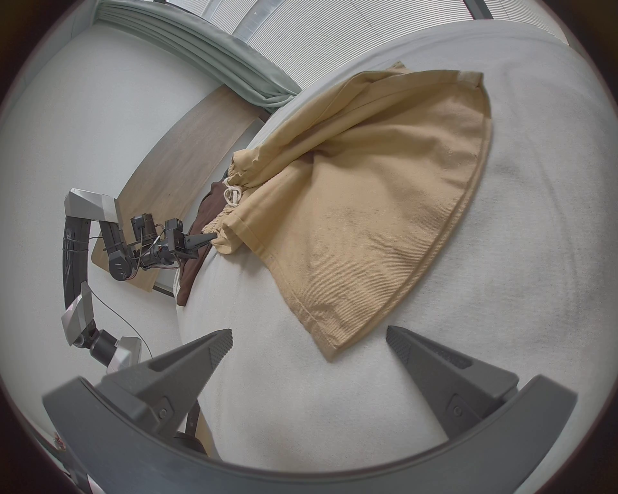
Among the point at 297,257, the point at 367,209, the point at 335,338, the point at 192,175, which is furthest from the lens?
the point at 192,175

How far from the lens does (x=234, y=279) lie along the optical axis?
217 mm

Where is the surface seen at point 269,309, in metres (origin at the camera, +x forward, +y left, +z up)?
(0.140, 0.035, -0.054)

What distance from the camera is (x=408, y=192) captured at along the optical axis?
96 millimetres

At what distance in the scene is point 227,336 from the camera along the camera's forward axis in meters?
0.09

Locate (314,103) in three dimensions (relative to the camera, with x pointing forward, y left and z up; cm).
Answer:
(13.2, -0.5, 14.1)

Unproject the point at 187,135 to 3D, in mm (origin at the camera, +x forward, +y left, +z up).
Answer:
(749, 736, 677)

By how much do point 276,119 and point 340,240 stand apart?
976mm

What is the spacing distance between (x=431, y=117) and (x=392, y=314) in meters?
0.15

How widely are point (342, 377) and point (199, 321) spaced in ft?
0.94

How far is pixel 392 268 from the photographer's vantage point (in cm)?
8.5

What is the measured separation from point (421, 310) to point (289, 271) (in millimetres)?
103

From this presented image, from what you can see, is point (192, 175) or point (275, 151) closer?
point (275, 151)

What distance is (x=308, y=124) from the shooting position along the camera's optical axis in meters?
0.15

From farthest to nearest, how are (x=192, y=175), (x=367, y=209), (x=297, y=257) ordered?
(x=192, y=175), (x=297, y=257), (x=367, y=209)

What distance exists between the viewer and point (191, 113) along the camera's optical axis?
74.1 centimetres

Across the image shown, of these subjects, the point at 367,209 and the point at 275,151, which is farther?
the point at 275,151

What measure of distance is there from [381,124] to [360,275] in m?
0.14

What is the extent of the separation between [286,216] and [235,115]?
1.28m

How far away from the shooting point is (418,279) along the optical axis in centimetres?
7.4

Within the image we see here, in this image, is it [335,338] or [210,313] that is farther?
[210,313]

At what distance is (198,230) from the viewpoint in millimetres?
446

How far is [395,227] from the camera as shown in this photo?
0.309 ft
